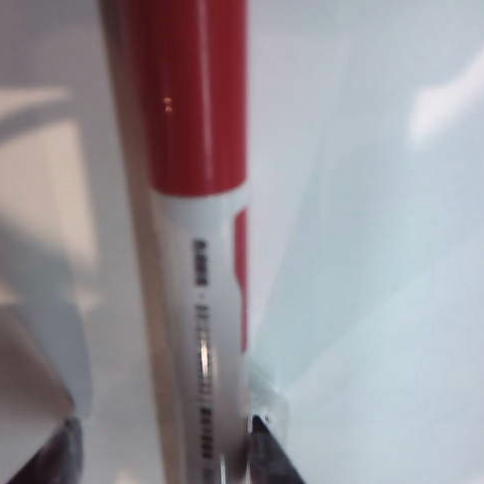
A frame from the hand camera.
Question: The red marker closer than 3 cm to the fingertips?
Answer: no

